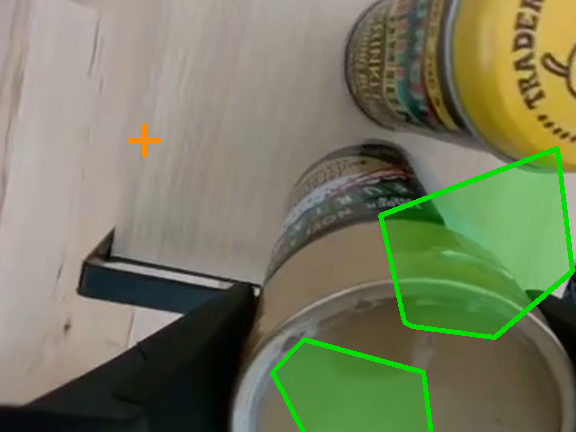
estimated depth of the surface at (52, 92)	31 cm
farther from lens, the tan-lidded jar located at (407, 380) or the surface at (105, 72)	The surface at (105, 72)
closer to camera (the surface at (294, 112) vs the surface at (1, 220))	The surface at (294, 112)
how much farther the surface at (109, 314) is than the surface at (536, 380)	28 cm
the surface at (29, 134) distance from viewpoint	32 cm
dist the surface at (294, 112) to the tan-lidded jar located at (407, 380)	13 cm
